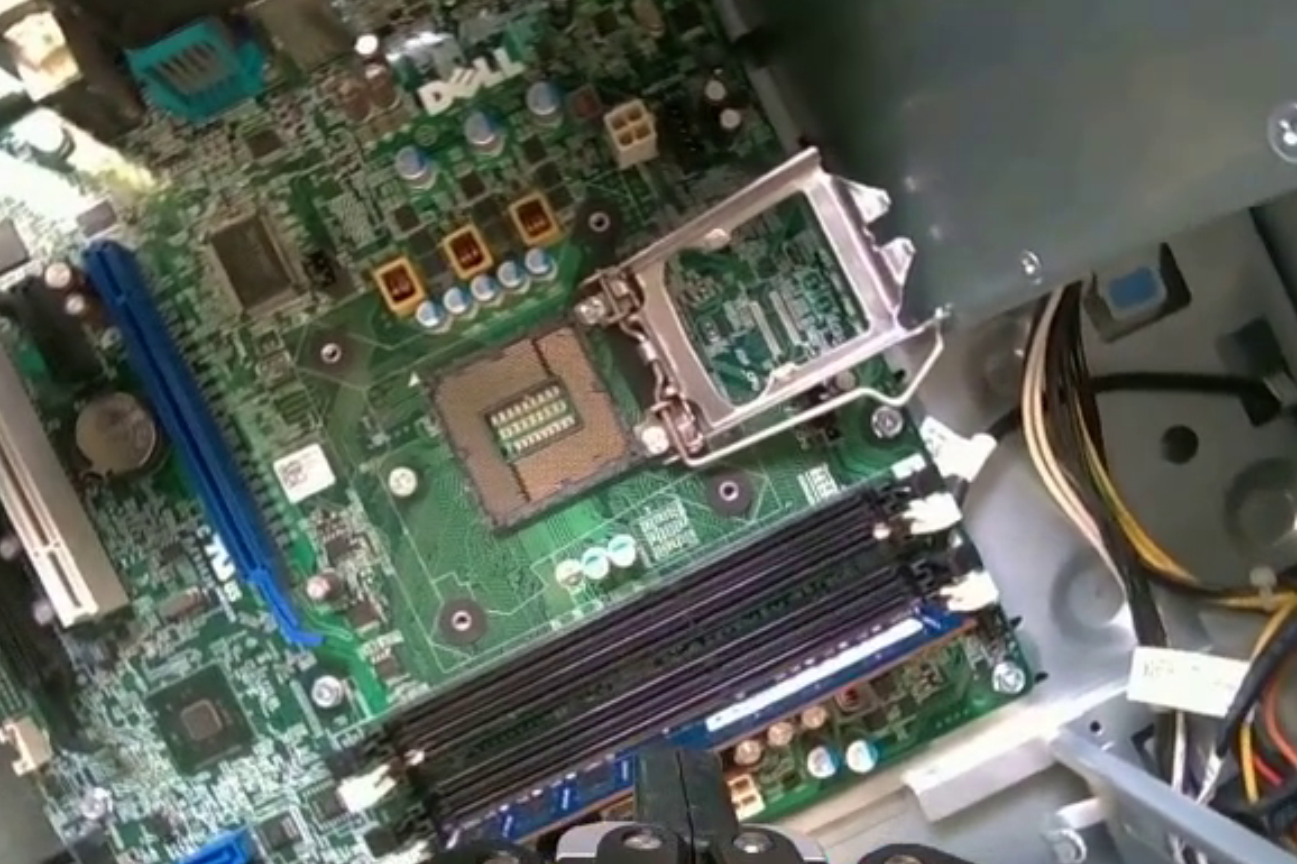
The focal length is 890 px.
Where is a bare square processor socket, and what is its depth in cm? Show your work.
Position in the image: (537, 423)
Edges: (494, 351), (569, 496)
Span in pixels = sqrt((569 - 494)^2 + (496 - 351)^2) = 163 px
Actual span: about 4.0 cm
Distance from the camera = focal length * actual span / span in pixels = 890 * 4.0 / 163 = 21.8 cm
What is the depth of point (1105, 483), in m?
0.223
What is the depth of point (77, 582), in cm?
20.9
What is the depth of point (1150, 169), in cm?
11.7
